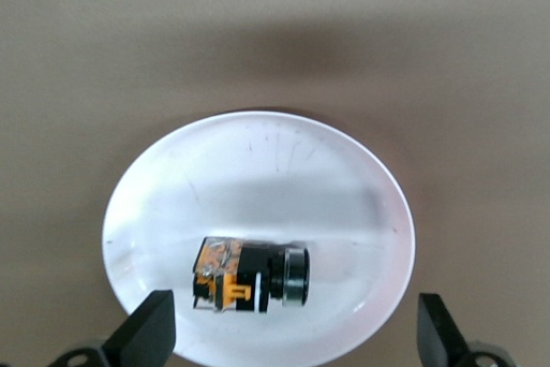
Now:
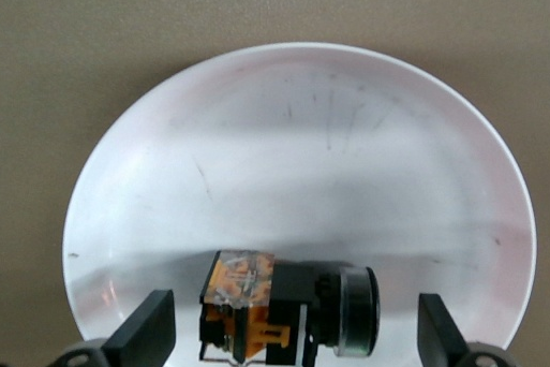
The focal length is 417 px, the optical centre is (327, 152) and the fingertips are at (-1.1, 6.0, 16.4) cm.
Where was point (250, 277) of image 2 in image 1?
[225, 255]
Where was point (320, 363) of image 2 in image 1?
[270, 309]
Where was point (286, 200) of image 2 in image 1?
[250, 204]
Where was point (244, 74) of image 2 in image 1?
[219, 124]
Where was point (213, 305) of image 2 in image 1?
[201, 274]
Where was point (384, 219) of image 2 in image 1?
[316, 217]
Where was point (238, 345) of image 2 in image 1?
[218, 298]
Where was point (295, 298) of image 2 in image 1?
[254, 269]
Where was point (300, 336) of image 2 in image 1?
[257, 292]
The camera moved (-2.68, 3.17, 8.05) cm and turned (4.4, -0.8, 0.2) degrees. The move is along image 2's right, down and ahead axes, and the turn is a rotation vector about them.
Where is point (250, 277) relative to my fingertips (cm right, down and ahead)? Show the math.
Same point in image 1: (225, 255)
Lens distortion: small
Without the rotation = (225, 255) rotated by (-4.4, 0.8, -0.2) degrees = (229, 290)
Shift in x = 229 - 250 = -21 px
Pixels from centre = 229 - 327 = -98 px
Depth = (focal length * move right - pixels from centre * move ahead) / shift = (417 * (-2.68) - (-98) * 8.05) / (-21) = (-1117.56 - (-788.9)) / (-21) = -328.66 / (-21) = 15.7 cm
Right of the camera = (x - centre x) * depth / focal length = (250 - 327) * 15.7 / 417 = -2.9 cm
Down from the camera = (y - centre y) * depth / focal length = (277 - 152) * 15.7 / 417 = 4.7 cm
Offset = (right, down, depth) - fingertips = (-2.9, 4.7, 15.7) - (-1.1, 6.0, 16.4) = (-1.8, -1.3, -0.7) cm
Is that point where the fingertips would close? maybe
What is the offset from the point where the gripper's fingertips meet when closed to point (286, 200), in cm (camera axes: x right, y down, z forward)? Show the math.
Same point in image 1: (250, 204)
Lens distortion: small
Without the rotation = (250, 204) rotated by (-4.4, 0.8, -0.2) degrees = (255, 237)
Shift in y = 237 - 200 = 37 px
Pixels from centre = 237 - 152 = 85 px
Depth = (focal length * move down - pixels from centre * move ahead) / shift = (417 * 3.17 - 85 * 8.05) / 37 = (1321.89 - 684.25) / 37 = 637.64 / 37 = 17.2 cm
Right of the camera = (x - centre x) * depth / focal length = (286 - 327) * 17.2 / 417 = -1.7 cm
Down from the camera = (y - centre y) * depth / focal length = (200 - 152) * 17.2 / 417 = 2.0 cm
Offset = (right, down, depth) - fingertips = (-1.7, 2.0, 17.2) - (-1.1, 6.0, 16.4) = (-0.6, -4.0, 0.8) cm
Is that point where the fingertips would close? no
